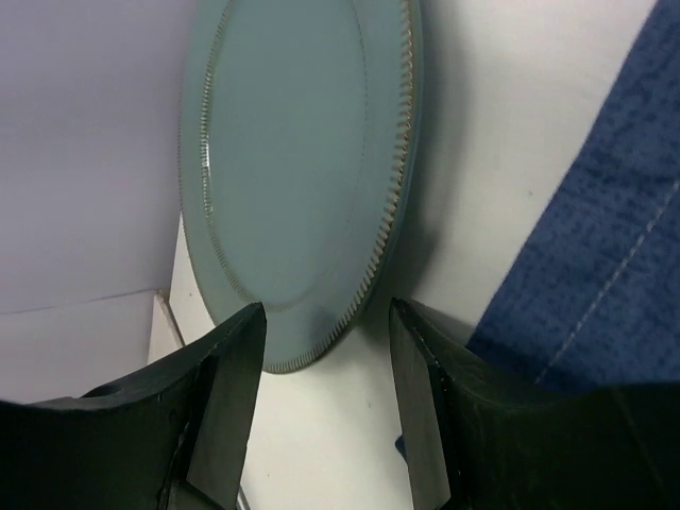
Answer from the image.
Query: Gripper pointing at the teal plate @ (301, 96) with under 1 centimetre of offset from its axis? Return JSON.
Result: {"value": false}
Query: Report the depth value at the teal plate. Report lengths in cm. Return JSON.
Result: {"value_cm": 18.5}
